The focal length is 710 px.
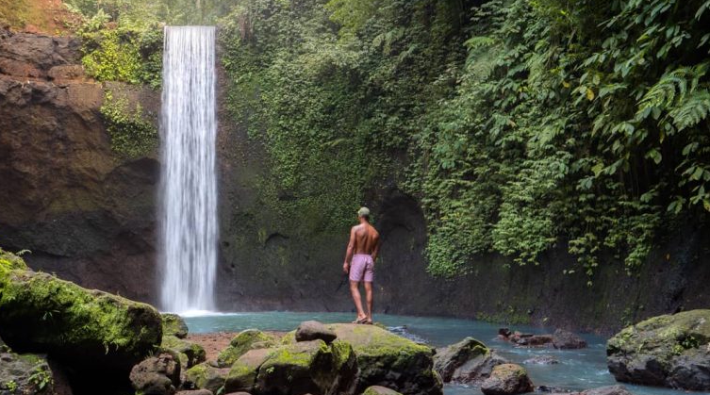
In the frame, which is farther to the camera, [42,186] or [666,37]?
[42,186]

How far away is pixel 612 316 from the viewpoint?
11202mm

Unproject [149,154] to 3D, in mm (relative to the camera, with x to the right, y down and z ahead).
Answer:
(-5259, -1109, 17970)

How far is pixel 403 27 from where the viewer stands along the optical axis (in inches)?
663

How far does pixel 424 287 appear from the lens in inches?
627

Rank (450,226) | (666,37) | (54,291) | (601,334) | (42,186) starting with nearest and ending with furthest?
(54,291), (666,37), (601,334), (450,226), (42,186)

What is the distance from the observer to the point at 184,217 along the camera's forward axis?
1808cm

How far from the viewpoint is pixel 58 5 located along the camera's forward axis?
61.8 feet

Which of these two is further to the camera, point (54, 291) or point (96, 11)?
point (96, 11)

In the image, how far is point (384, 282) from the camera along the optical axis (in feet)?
55.5

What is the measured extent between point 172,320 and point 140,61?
11.1m

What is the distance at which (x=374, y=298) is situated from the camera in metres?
16.9

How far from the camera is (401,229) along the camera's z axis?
17.1 m

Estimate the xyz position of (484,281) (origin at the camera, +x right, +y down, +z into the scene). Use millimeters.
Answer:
(2612, 1697, 14405)

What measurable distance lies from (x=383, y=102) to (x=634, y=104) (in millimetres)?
8269

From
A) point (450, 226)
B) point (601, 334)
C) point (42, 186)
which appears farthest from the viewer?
point (42, 186)

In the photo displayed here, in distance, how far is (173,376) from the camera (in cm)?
558

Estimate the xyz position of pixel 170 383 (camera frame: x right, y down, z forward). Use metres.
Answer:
(-1.37, 1.37, 5.23)

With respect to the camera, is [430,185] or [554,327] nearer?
[554,327]

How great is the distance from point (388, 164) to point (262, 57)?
200 inches

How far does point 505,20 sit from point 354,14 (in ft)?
15.9

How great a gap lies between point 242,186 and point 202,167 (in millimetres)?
1170

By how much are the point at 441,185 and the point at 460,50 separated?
3.17 meters
